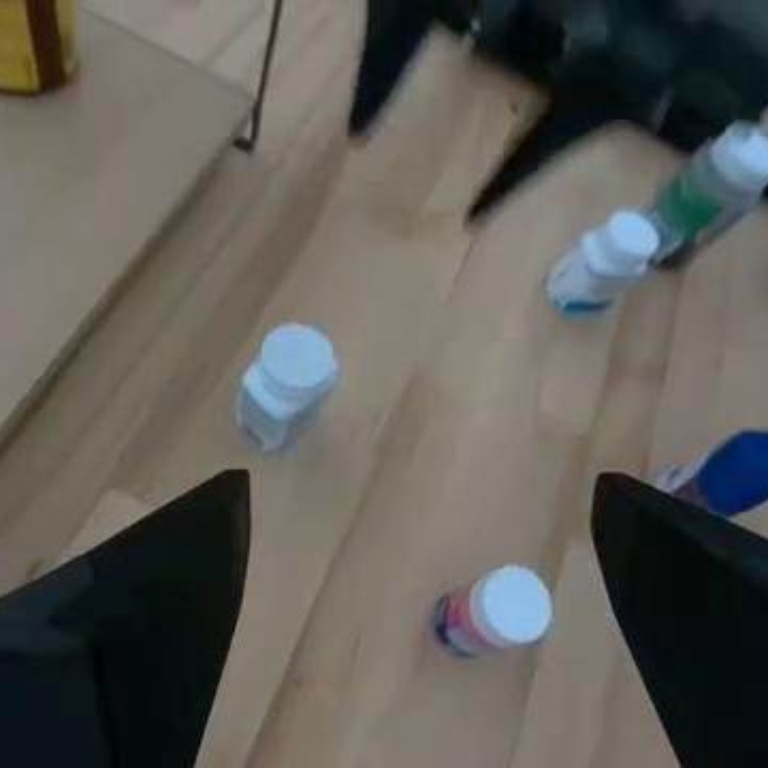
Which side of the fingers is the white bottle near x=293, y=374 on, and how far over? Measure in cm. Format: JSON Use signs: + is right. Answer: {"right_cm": -5.2}
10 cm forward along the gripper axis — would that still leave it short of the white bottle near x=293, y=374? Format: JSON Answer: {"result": true}
